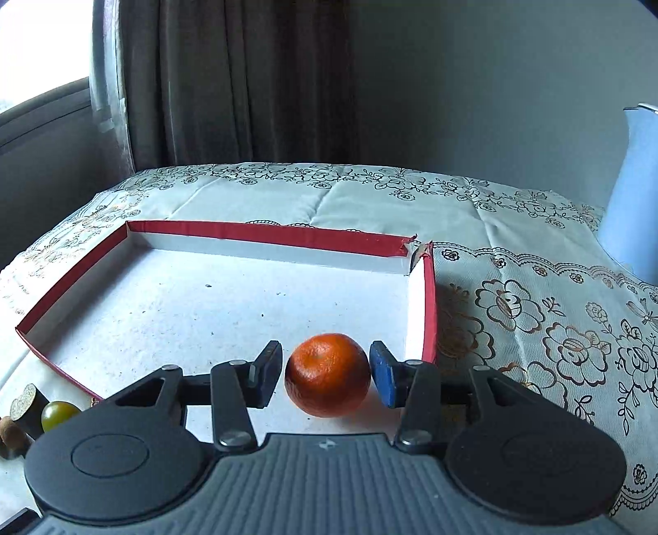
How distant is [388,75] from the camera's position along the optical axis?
3.065 ft

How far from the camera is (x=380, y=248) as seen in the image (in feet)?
0.84

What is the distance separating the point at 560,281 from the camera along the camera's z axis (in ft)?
0.82

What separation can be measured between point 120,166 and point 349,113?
85.8cm

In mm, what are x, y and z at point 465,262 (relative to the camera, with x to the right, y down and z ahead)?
(137, -11, 279)

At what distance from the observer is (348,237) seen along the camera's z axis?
0.848 feet

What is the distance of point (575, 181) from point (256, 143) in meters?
1.01

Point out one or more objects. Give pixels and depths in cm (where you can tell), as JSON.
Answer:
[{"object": "pale blue kettle", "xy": [633, 197]}, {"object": "red box", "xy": [429, 304], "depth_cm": 19.3}, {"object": "orange tangerine", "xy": [327, 375], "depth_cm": 11.8}]

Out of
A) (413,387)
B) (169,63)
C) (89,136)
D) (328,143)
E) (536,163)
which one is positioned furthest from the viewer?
(328,143)

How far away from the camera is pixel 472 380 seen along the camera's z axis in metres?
0.08

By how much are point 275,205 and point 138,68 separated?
540 mm

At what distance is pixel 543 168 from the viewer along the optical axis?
75.5 centimetres

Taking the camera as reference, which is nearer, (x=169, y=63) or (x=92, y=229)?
(x=92, y=229)

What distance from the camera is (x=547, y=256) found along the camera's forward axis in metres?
0.29

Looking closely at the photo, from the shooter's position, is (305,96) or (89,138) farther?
(305,96)

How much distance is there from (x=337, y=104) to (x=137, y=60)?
0.79 metres

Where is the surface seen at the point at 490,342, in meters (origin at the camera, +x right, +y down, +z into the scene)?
(0.120, 0.050, 0.199)

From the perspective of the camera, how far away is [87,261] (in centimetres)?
24.7
